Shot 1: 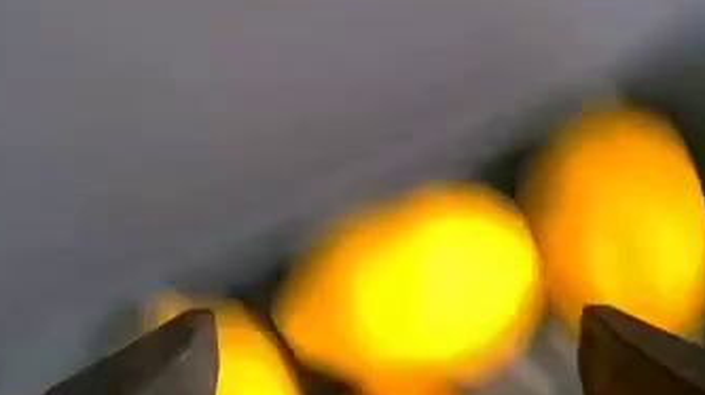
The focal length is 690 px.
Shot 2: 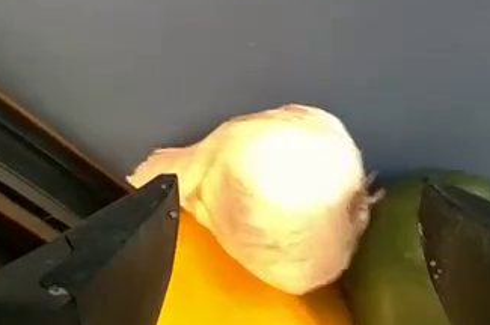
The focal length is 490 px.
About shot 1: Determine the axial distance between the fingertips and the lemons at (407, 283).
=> approx. 57 millimetres
